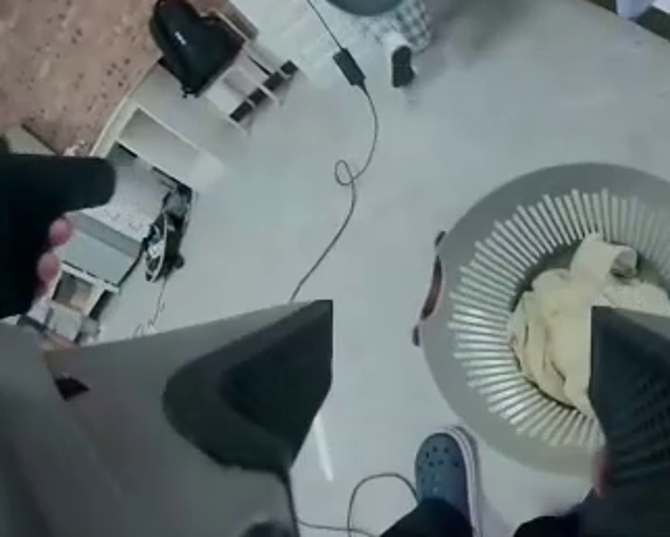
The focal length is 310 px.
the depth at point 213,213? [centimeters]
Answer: It's about 190.6 centimeters away.
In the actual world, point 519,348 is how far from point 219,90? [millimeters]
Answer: They're about 2364 millimeters apart.
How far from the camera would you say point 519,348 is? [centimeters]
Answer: It's 49.4 centimeters away.
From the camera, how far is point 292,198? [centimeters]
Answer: The camera is 131.9 centimeters from point 292,198.
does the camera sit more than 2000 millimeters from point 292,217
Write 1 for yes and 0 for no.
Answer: 0
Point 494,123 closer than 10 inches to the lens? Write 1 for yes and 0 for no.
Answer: 0
